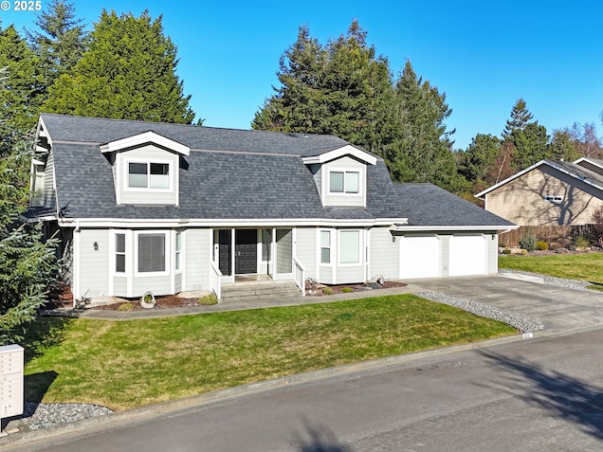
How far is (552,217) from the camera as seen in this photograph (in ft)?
139

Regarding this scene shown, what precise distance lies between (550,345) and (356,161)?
10508mm

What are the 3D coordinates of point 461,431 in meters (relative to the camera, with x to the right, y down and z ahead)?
(2.66, 3.42, 8.81)

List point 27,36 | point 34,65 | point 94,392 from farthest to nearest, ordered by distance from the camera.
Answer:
point 27,36
point 34,65
point 94,392

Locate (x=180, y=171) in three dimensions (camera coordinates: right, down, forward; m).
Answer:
(-4.65, -2.08, 20.36)

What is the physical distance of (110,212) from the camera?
58.5 feet

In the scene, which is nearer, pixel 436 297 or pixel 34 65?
pixel 436 297

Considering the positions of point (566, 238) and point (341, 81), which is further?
point (341, 81)

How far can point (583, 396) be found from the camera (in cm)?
1063

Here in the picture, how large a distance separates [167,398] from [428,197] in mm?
20095

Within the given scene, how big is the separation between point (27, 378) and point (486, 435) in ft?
29.9

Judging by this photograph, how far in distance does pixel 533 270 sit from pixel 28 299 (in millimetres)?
24905

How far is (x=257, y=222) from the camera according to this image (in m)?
19.9

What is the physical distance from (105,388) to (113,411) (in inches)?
49.1

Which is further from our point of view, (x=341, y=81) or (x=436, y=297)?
(x=341, y=81)

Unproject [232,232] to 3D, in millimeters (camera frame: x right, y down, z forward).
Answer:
(-2629, 254, 20266)

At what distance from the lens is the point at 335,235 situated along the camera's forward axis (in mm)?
21219

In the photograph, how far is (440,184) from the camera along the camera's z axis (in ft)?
170

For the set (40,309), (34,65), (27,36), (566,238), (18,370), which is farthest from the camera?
(27,36)

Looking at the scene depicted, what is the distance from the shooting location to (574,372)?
12.3 meters

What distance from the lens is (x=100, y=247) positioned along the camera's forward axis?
1797 centimetres

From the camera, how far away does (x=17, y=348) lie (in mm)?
8510

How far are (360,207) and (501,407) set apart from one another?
516 inches
